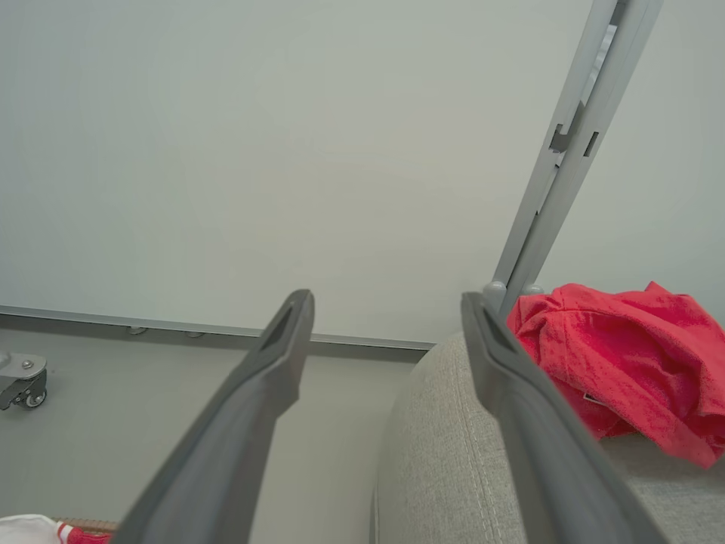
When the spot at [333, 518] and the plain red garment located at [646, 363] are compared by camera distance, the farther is the spot at [333, 518].
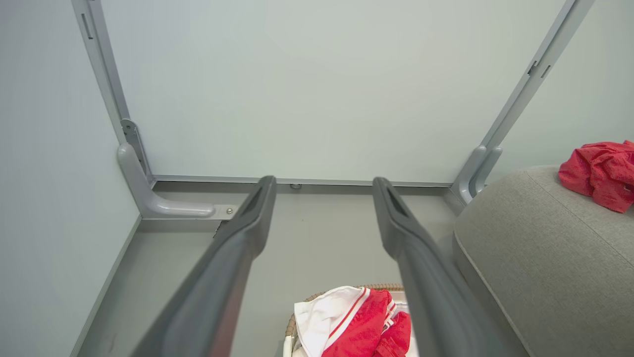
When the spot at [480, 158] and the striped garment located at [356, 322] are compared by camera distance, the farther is the spot at [480, 158].
